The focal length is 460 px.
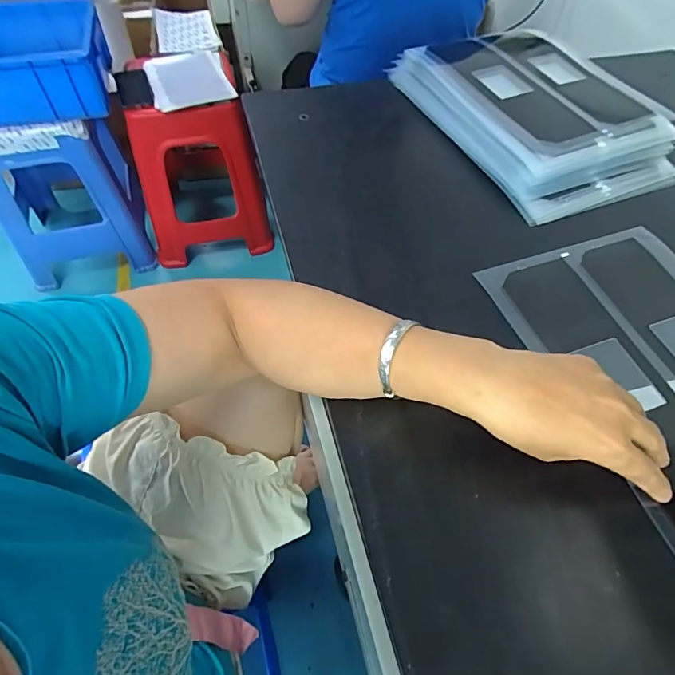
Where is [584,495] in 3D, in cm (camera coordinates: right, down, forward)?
(18.8, 12.1, 35.1)

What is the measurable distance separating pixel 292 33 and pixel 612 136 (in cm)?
92.2

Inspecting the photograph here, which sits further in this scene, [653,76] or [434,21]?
[434,21]

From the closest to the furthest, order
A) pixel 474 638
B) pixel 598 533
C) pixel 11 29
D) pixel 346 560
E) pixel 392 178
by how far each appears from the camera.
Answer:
1. pixel 474 638
2. pixel 598 533
3. pixel 346 560
4. pixel 392 178
5. pixel 11 29

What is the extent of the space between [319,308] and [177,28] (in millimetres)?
1378

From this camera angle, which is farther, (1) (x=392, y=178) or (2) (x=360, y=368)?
(1) (x=392, y=178)

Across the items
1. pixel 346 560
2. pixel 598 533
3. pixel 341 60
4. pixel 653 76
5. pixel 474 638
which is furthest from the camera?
pixel 341 60

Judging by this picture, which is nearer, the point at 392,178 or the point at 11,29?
the point at 392,178

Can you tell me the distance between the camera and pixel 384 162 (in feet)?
1.85

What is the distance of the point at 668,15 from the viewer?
1.27 m

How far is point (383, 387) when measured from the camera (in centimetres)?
33.1

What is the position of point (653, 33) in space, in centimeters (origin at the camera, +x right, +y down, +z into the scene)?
(90.4, -87.0, 131.6)

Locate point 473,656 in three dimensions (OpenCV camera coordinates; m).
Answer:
(0.083, 0.194, 0.280)

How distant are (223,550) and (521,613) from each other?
0.941 ft

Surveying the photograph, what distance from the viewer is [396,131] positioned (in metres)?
0.56

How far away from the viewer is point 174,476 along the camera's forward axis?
439mm

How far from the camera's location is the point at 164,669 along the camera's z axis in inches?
12.53

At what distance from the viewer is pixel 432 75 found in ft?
1.94

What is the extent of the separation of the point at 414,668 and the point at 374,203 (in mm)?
465

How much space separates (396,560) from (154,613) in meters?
0.18

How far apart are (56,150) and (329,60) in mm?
679

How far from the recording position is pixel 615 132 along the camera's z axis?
0.53 meters

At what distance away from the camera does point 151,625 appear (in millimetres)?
321
